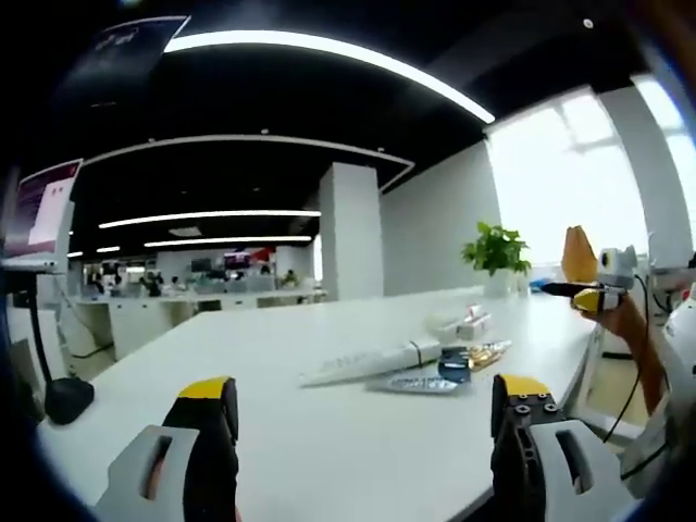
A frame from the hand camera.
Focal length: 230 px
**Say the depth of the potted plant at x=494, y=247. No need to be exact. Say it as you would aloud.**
Thirty-eight inches.

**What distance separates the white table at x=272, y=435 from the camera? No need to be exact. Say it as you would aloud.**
Six inches.

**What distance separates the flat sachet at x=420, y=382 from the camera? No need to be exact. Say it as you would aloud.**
Nine inches.

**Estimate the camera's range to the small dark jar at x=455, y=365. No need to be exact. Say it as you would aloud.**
Ten inches.

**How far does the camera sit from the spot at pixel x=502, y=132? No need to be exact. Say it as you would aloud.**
Eighty inches.

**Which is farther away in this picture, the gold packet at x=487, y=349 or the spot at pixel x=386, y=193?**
The spot at pixel x=386, y=193.

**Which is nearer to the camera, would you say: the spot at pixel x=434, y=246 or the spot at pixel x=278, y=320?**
The spot at pixel x=278, y=320.

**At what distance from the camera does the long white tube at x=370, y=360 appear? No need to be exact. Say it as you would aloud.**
Eleven inches.

